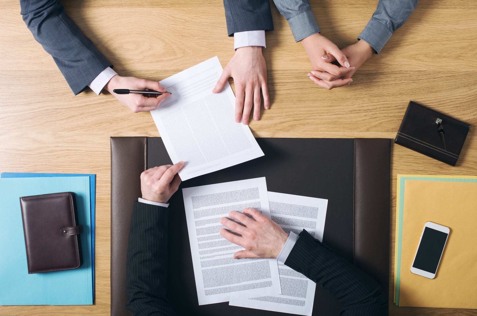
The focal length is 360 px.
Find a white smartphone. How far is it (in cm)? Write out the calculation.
Pixel: (429, 250)
Opposite edges: (421, 275), (438, 223)
Size in pixels = √((438 − 421)² + (275 − 223)²) = 55 px
True size ≈ 13.4 cm
Depth = focal length × true size / size in pixels = 360 × 13.4 / 55 = 87.7 cm
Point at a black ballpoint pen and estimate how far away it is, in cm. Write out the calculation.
Pixel: (137, 91)
Opposite edges: (112, 90), (171, 93)
Size in pixels = √((171 − 112)² + (93 − 90)²) = 59 px
True size ≈ 14.1 cm
Depth = focal length × true size / size in pixels = 360 × 14.1 / 59 = 86.0 cm
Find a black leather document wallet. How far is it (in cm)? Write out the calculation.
Pixel: (50, 232)
Opposite edges: (46, 194), (55, 270)
Size in pixels = √((55 − 46)² + (270 − 194)²) = 77 px
True size ≈ 19.2 cm
Depth = focal length × true size / size in pixels = 360 × 19.2 / 77 = 89.8 cm
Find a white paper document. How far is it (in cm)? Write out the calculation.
Pixel: (221, 250)
Opposite edges: (217, 183), (234, 296)
Size in pixels = √((234 − 217)² + (296 − 183)²) = 114 px
True size ≈ 28.6 cm
Depth = focal length × true size / size in pixels = 360 × 28.6 / 114 = 90.3 cm
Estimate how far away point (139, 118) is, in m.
0.911
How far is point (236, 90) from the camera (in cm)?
89.0
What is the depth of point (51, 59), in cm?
92.1
